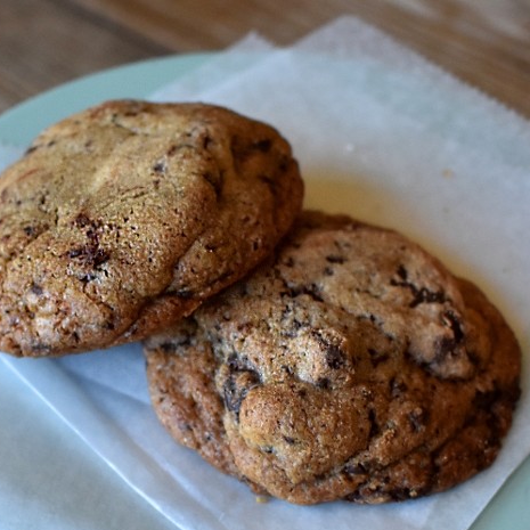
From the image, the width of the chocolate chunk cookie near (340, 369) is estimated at 9 cm.
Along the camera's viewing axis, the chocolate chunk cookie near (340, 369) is 33 cm out.
